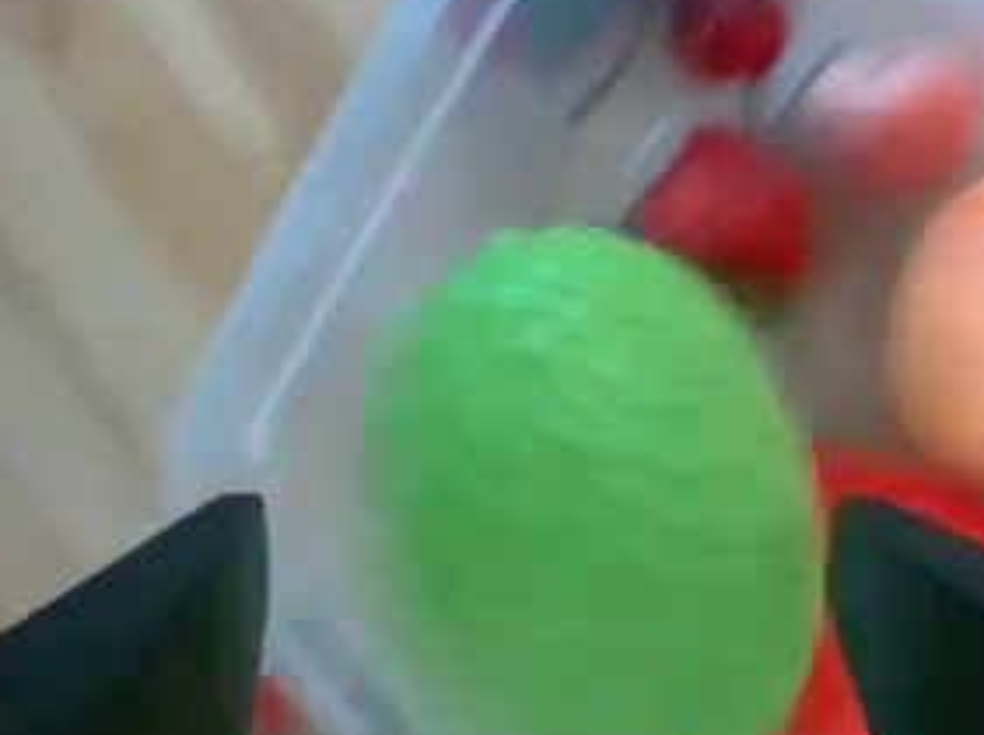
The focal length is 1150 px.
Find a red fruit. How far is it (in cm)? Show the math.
Position in the image: (730, 19)
Edge pixels: (670, 26), (786, 26)
Span in pixels = 786 - 670 = 116 px
True span ≈ 2.3 cm
Depth = focal length × true span / span in pixels = 1150 × 2.3 / 116 = 22.8 cm
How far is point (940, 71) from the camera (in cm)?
20.7
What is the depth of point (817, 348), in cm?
22.3
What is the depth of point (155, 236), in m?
0.32
